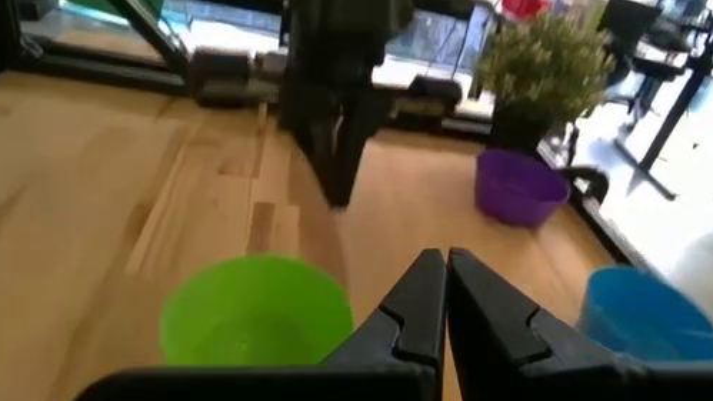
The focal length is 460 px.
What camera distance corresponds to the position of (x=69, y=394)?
0.937ft

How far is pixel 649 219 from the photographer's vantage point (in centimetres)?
254.3

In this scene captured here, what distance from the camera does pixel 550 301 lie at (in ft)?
1.417

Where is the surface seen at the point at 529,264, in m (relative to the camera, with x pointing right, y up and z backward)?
(0.184, -0.068, -0.476)

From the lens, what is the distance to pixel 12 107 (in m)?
0.529

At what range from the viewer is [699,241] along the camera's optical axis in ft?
7.956

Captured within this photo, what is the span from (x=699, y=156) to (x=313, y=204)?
167.49 inches

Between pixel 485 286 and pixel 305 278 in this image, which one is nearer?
pixel 485 286

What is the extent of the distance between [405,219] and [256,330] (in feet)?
0.743

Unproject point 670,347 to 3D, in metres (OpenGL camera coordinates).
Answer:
(0.285, -0.134, -0.392)

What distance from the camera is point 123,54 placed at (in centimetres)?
65.9

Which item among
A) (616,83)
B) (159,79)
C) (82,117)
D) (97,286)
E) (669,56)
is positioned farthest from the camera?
(616,83)

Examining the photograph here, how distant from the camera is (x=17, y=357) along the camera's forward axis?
29.9 centimetres

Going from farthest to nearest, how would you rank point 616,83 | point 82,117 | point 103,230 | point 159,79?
point 616,83
point 159,79
point 82,117
point 103,230

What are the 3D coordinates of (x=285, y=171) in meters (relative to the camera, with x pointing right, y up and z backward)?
(-0.079, 0.033, -0.535)

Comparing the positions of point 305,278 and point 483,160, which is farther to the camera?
point 483,160

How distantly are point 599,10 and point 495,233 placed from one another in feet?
7.318

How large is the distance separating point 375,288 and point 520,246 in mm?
196

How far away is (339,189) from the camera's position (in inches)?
12.02

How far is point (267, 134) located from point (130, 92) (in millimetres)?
187

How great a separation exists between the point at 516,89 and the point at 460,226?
194 millimetres

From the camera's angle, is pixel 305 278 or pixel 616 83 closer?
pixel 305 278

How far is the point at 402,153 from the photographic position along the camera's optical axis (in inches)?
24.88
